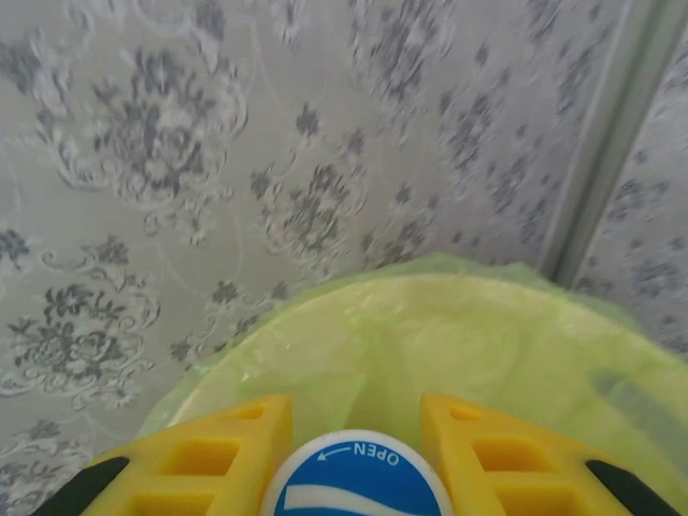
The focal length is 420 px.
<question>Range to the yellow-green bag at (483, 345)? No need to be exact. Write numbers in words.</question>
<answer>ten inches</answer>
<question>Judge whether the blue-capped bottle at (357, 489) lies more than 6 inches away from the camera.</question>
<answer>no</answer>
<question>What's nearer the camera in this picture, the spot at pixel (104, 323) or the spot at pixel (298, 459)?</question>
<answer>the spot at pixel (298, 459)</answer>
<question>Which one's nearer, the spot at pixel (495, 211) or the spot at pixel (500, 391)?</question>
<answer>the spot at pixel (500, 391)</answer>
